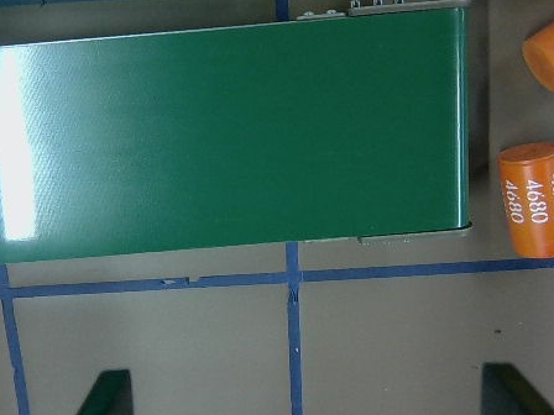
How much distance separates the camera from the surface at 276,337?
=> Around 506 millimetres
The surface at 367,356 is how far from the camera?
=> Around 515 millimetres
Which is nearer to us in this shot, the surface at 398,15 or the surface at 357,384?
=> The surface at 398,15
Is the surface at 238,71 at a shallower depth than the surface at 56,268? (yes/no)
=> Yes
800 millimetres — is the surface at 526,251 closer than that to the camera? (yes/no)
=> Yes
